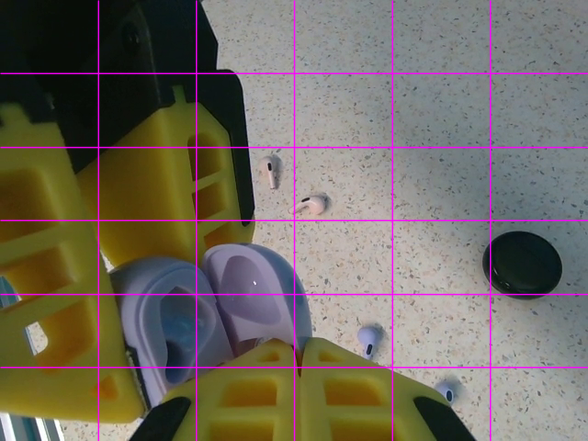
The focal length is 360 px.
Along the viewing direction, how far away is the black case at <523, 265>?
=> 24.9 cm from the camera.
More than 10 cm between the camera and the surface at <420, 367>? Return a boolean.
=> true
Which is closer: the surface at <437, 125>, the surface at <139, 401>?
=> Looks like the surface at <139, 401>.
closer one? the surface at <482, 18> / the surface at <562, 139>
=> Closer: the surface at <562, 139>
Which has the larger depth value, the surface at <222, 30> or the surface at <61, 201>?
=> The surface at <222, 30>, I'd say.
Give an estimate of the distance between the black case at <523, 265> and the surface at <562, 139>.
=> Around 12.3 cm, point to point.
